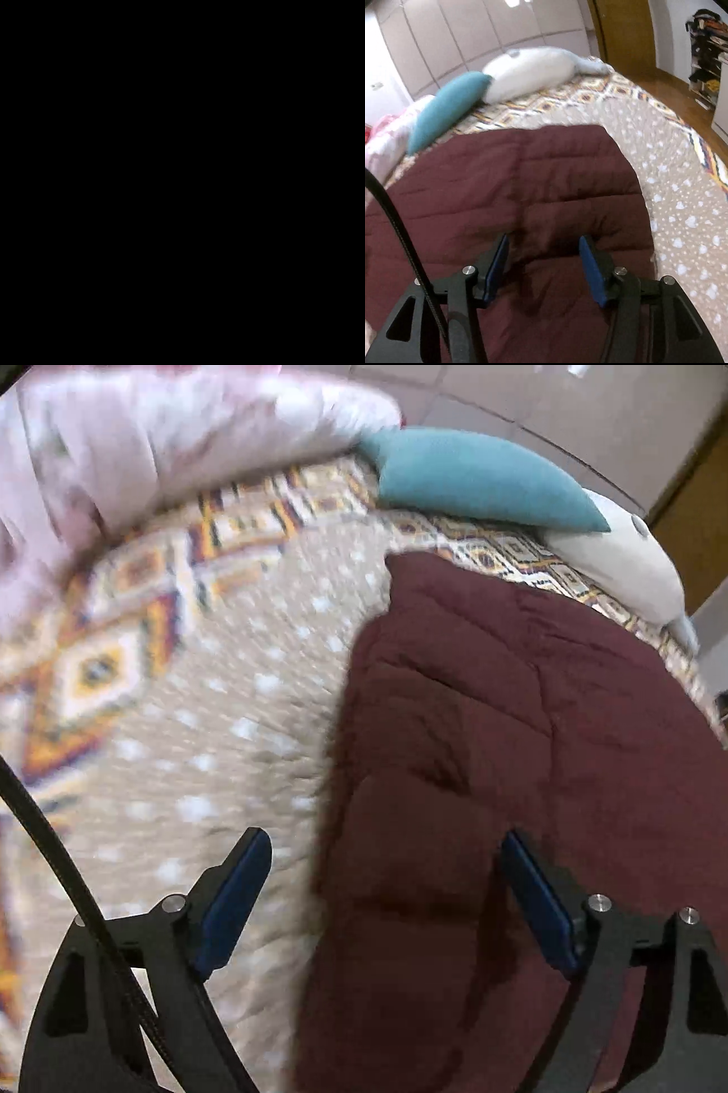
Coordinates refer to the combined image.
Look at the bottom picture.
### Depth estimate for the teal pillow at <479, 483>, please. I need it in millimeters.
405 millimeters

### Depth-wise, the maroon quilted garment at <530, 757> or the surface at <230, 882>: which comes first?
the surface at <230, 882>

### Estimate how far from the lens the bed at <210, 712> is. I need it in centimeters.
20.3 centimeters

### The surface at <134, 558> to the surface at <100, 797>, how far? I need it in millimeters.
268 millimeters

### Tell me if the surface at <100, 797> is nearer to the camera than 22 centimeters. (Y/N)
Y

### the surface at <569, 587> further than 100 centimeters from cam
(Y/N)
N

